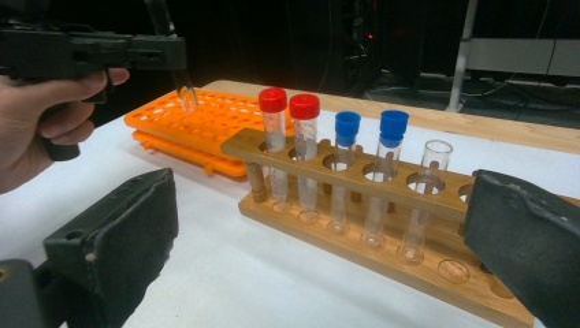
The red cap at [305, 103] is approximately 19 millimetres in width.
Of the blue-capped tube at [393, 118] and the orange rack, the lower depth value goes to the blue-capped tube.
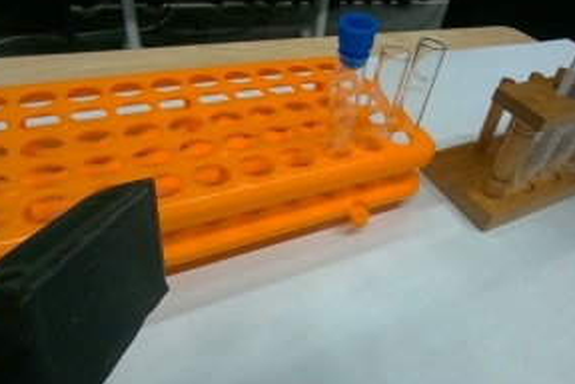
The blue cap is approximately 14 millimetres in width.
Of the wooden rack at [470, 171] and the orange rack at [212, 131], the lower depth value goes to the orange rack.
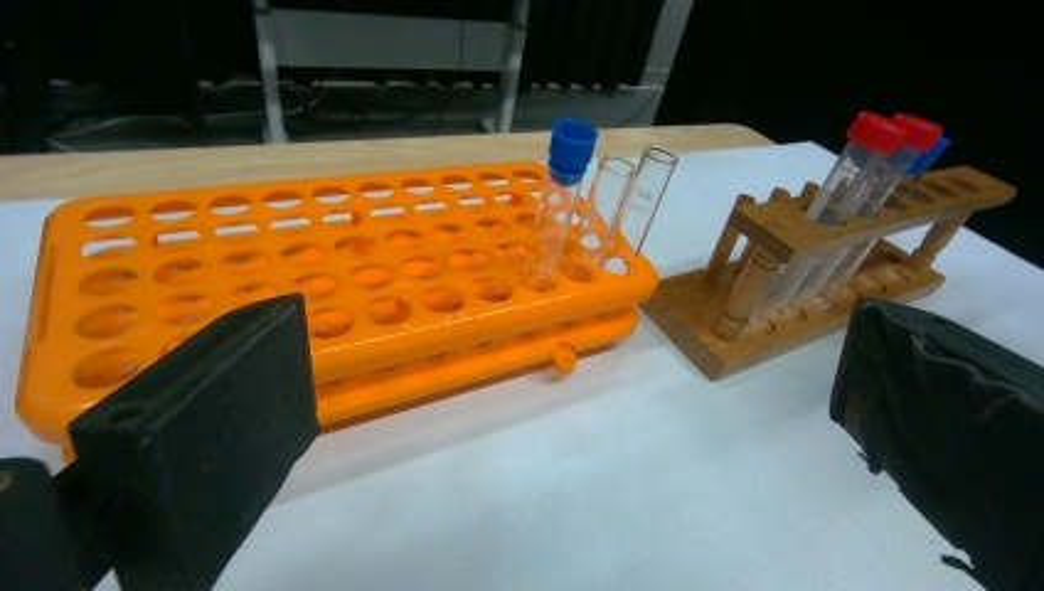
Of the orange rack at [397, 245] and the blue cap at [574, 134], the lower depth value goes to the blue cap.
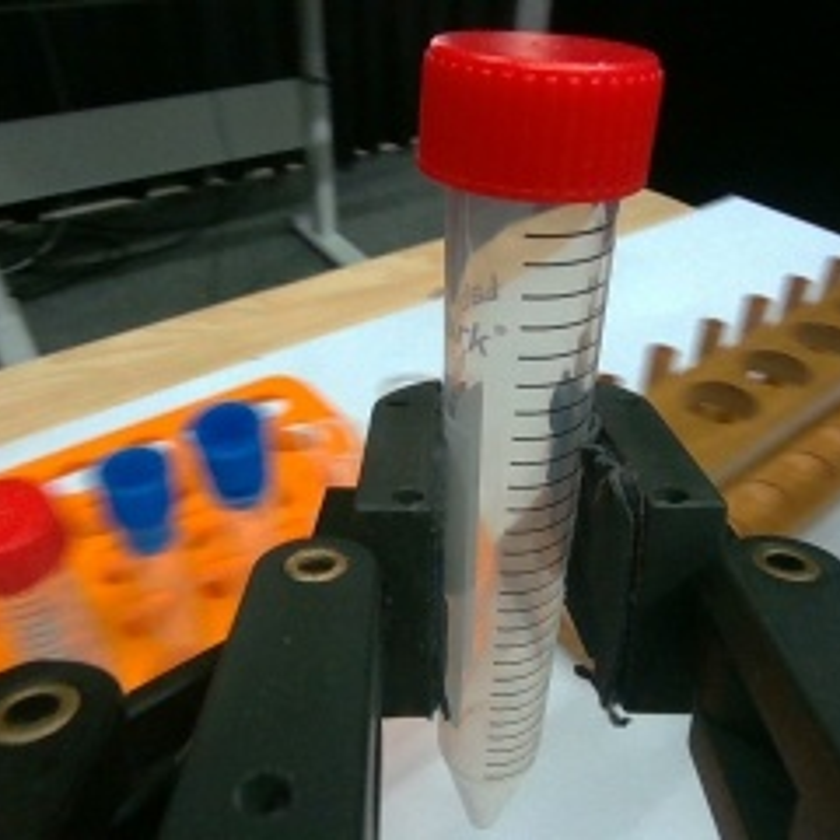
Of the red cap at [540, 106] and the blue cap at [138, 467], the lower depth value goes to the red cap.
